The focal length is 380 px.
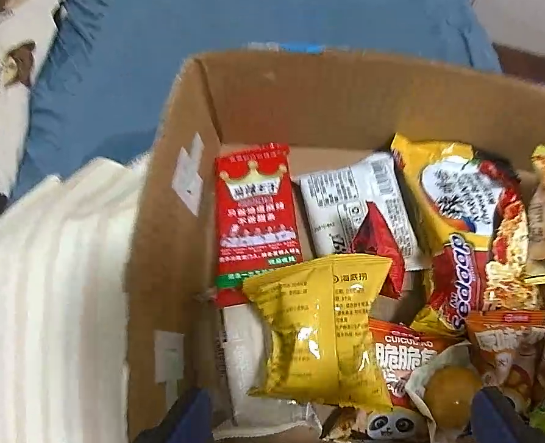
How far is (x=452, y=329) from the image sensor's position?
21.8 cm

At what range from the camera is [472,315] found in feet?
0.677

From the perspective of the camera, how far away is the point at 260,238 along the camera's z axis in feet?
0.859

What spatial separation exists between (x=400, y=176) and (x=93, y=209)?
0.260 metres

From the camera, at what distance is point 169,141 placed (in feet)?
0.716

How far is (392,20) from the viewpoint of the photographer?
89.2cm

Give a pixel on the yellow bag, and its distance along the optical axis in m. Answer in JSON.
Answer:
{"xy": [322, 330], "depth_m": 0.186}

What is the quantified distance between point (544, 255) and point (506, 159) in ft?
0.323

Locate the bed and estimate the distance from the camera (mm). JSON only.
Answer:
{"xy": [277, 1], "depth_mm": 930}

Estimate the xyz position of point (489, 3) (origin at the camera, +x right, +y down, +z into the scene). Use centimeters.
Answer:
(95.4, -112.0, 136.8)

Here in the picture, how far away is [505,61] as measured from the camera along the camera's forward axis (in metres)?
1.523

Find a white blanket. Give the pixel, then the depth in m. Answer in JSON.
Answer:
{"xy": [33, 300], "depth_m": 0.270}

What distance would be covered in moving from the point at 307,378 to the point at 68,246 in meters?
0.226

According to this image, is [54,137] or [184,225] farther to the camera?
[54,137]

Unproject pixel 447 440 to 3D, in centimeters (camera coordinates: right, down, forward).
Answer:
(10.5, 13.3, 18.3)

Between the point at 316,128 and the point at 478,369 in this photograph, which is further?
the point at 316,128

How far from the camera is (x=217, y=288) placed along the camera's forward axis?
0.809ft

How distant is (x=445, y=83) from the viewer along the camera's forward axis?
0.734ft

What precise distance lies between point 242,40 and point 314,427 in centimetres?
88.5
